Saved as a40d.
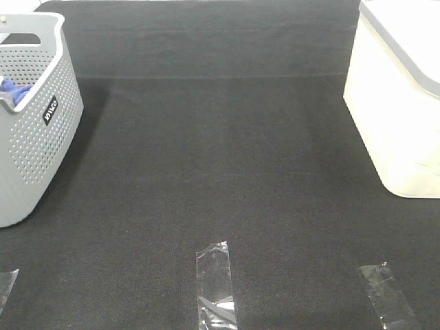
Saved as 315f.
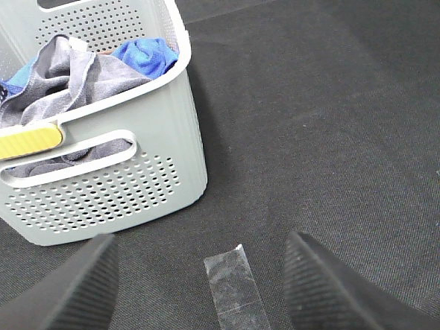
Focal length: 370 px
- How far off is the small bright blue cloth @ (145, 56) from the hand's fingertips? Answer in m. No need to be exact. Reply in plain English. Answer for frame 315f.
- Distance from the fingertips to the small bright blue cloth @ (145, 56): 0.44 m.
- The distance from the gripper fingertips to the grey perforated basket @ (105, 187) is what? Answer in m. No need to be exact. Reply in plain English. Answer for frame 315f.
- The gap from the gripper tips to the grey perforated basket @ (105, 187) is around 0.27 m.
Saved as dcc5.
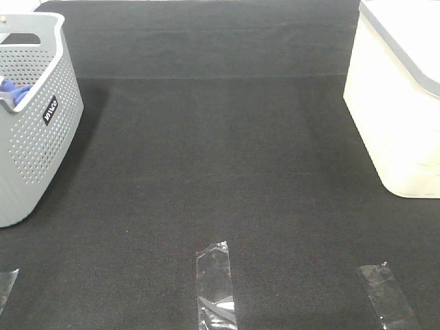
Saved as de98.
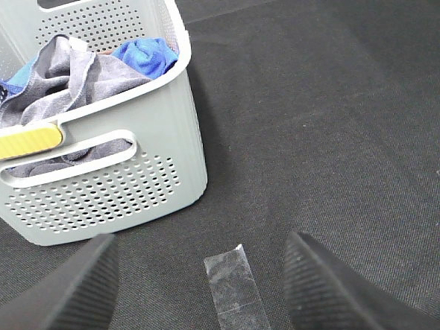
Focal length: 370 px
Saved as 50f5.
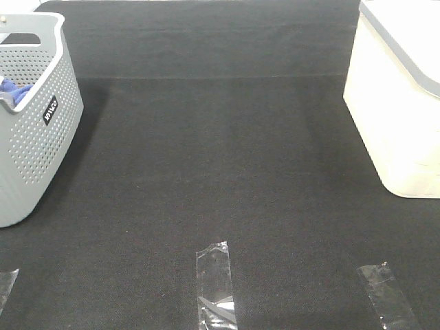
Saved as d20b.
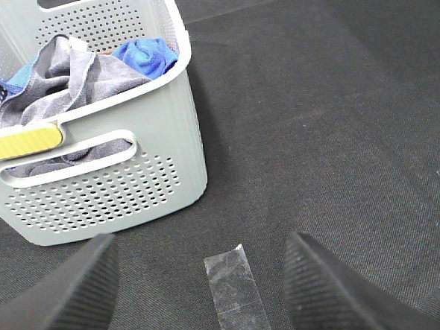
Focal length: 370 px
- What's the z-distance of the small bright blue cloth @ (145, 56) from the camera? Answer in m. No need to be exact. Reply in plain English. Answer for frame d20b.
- Measured from the camera, the small bright blue cloth @ (145, 56) is 0.51 m away.
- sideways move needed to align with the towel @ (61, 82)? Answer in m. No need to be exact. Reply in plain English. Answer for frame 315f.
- Measured sideways from the fingers, the position of the towel @ (61, 82) is 0.17 m to the left.
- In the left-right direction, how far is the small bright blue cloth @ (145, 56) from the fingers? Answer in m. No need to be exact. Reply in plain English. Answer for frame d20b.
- I need to move sideways to line up with the small bright blue cloth @ (145, 56), and the move is 0.07 m to the left.
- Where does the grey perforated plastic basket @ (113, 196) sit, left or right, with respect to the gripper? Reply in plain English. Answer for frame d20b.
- To line up with the grey perforated plastic basket @ (113, 196), the gripper must shift left.
